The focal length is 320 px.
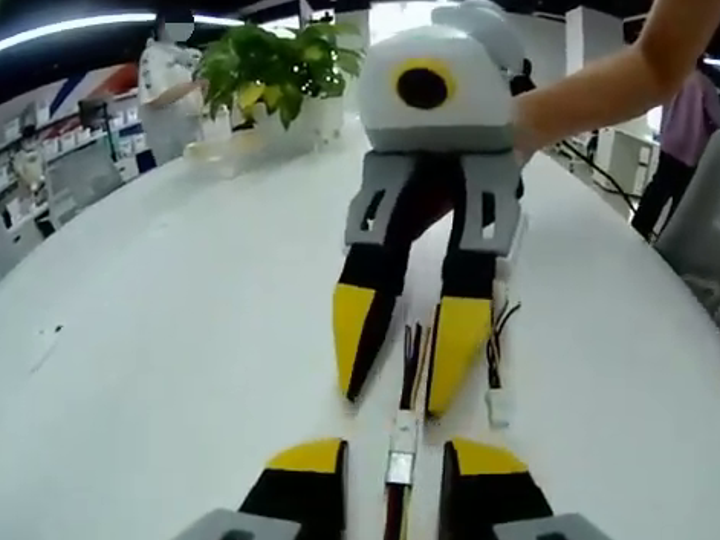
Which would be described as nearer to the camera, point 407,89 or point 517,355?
point 407,89

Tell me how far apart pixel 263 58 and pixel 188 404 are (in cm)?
60.0

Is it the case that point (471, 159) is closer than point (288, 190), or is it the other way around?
point (471, 159)

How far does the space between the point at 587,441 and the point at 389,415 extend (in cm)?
9.5

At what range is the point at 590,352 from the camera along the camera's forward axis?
14.6 cm

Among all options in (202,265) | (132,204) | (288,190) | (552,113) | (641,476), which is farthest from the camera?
(132,204)

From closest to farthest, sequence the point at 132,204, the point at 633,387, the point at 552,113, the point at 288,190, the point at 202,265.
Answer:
1. the point at 633,387
2. the point at 552,113
3. the point at 202,265
4. the point at 288,190
5. the point at 132,204

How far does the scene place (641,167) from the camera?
260.6 centimetres

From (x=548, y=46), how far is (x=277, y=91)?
228.88 inches

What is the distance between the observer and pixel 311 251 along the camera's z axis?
0.897 feet

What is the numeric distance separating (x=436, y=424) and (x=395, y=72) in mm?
158

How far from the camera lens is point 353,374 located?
13.3 cm

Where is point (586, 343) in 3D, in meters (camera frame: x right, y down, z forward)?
(0.133, 0.042, 0.153)

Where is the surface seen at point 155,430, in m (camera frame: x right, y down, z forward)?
(-0.113, 0.082, 0.132)

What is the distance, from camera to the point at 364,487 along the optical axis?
10.7 cm

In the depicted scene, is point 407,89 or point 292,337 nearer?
point 407,89

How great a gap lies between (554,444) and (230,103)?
75.4cm

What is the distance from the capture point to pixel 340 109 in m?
0.622

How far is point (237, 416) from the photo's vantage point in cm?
14.0

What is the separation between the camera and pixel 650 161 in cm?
247.7

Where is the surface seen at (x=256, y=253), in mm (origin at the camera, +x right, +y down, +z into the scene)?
(-94, -16, 282)

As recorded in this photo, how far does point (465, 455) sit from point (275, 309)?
0.155 m

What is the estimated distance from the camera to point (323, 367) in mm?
164
